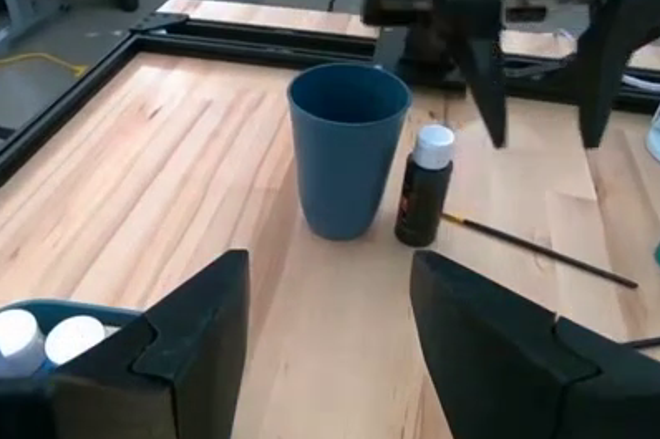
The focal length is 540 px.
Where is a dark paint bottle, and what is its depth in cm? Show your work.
Position in the image: (430, 164)
Edges: (403, 180), (446, 190)
Size in pixels = sqrt((446 - 403)**2 + (190 - 180)**2) = 44 px
Physical size ~ 3.2 cm
Distance = focal length * physical size / size in pixels = 540 * 3.2 / 44 = 39.3 cm
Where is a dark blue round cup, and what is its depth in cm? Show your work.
Position in the image: (349, 98)
Edges: (349, 65), (349, 239)
Size in pixels = 239 - 65 = 174 px
Physical size ~ 13.5 cm
Distance = focal length * physical size / size in pixels = 540 * 13.5 / 174 = 41.9 cm
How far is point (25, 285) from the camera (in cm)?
40.1
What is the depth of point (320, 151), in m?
0.370
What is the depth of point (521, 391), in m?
0.066
